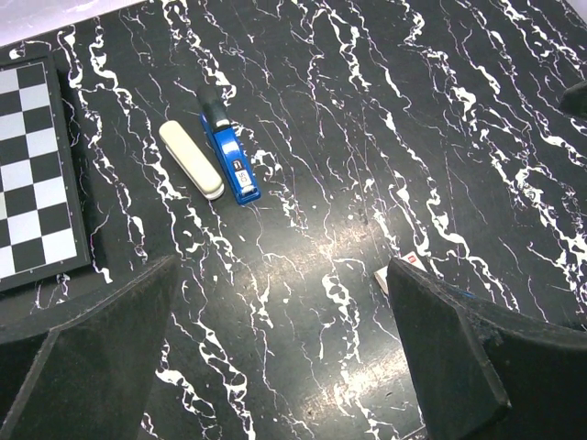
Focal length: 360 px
1. I need to know which of pixel (487, 344) and pixel (241, 166) is farther from the camera.
Pixel (241, 166)
2. Estimate, in the real 3D scene, the distance from pixel (392, 224) to the white bar near (191, 161). Answer in centimetres.
26.7 cm
3. Which sits further from the lens, the white bar near (191, 161) or pixel (557, 38)?
Pixel (557, 38)
4. Estimate, in the real 3D scene, the distance from the blue stapler near (231, 161) to pixel (173, 214). Answer in centimetres.
10.4 cm
5. How far from the camera would you say the blue stapler near (231, 161) is? Answer in centimetres.
44.0 cm
6. Tell me how far into the scene pixel (328, 286) sits, measured from the camera. Answer in centimetres.
44.6 cm
7. Find the depth of pixel (78, 212). Answer in centimetres.
43.6 cm
